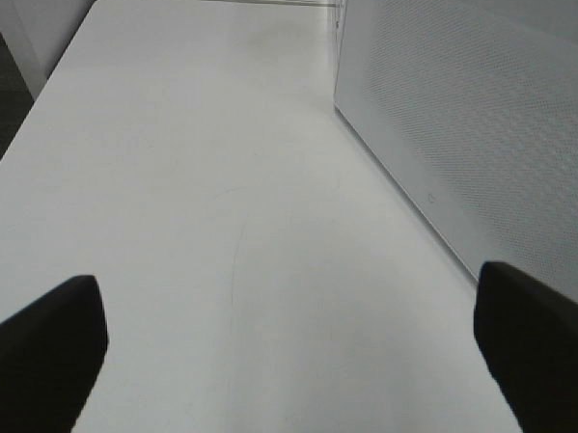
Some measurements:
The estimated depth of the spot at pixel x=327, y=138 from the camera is 20 inches.
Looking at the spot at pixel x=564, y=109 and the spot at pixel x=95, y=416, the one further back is the spot at pixel x=95, y=416.
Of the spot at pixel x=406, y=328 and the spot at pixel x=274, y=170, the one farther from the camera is the spot at pixel x=274, y=170.
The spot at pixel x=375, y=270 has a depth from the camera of 16 inches.
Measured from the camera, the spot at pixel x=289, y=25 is 26 inches away.
